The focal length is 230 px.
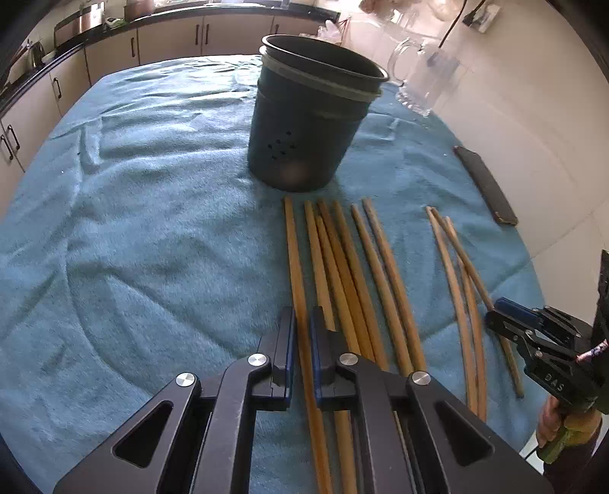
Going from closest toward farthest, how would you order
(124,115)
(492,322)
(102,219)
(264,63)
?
(264,63)
(102,219)
(492,322)
(124,115)

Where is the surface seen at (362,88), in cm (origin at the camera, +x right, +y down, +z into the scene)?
(3.2, -9.0, 10.1)

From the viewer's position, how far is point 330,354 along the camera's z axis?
0.08m

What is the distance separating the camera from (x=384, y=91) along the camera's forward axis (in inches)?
14.43

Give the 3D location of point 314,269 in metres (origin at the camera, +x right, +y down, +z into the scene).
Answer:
(0.007, 0.010, 0.145)

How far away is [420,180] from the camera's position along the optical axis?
0.23 metres

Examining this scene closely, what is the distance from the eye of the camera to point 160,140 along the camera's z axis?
16.8 cm

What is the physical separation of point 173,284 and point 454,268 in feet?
0.72

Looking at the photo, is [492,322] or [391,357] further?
[492,322]

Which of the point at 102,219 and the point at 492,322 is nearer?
the point at 102,219

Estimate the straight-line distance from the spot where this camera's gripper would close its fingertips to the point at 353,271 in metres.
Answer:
0.04

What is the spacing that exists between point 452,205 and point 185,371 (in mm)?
293

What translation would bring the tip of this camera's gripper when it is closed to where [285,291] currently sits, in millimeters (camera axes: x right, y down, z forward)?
(-10, -12, 6)

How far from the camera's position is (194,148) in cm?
17.2

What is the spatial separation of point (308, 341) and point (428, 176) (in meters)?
0.23

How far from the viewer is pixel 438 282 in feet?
0.55

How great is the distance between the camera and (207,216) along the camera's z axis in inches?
5.74

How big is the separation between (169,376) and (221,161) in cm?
15.8

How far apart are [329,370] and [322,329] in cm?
2.8

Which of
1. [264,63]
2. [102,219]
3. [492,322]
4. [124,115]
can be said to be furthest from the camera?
[124,115]

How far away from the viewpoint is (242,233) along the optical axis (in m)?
0.15

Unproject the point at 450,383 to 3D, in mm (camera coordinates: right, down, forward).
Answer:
(110, 98, 128)

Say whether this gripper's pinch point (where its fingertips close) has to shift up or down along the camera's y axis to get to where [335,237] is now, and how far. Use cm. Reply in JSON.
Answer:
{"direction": "up", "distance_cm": 4.5}

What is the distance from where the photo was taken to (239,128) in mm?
198

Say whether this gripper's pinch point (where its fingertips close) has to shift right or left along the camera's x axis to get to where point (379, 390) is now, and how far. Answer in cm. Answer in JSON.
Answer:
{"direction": "right", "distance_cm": 2.3}

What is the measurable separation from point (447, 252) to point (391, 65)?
38.0 cm

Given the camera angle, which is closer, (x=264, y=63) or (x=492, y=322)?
(x=264, y=63)
